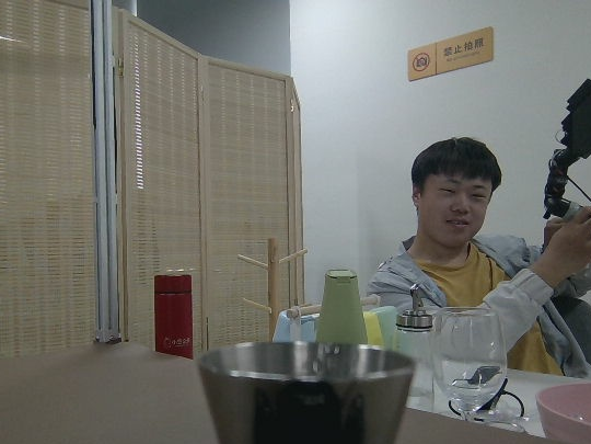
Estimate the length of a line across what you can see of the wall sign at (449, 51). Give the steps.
True size ≈ 14.8 cm
Edge pixels: (446, 39), (455, 69)
Size in pixels = √((455 - 446)² + (69 - 39)²) = 31 px
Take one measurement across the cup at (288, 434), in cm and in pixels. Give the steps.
True size ≈ 8.8 cm
Edge pixels: (218, 434), (395, 434)
Size in pixels = 395 - 218 = 177 px
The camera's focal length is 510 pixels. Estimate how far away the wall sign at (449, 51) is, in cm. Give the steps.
Distance = focal length · true size / size in pixels = 510 · 14.8 / 31 = 243.5 cm
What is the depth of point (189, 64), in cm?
170.6
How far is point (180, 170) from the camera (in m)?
1.665
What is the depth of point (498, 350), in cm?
52.0
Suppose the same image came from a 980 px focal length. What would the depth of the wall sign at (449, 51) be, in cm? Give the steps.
Distance = focal length · true size / size in pixels = 980 · 14.8 / 31 = 467.9 cm
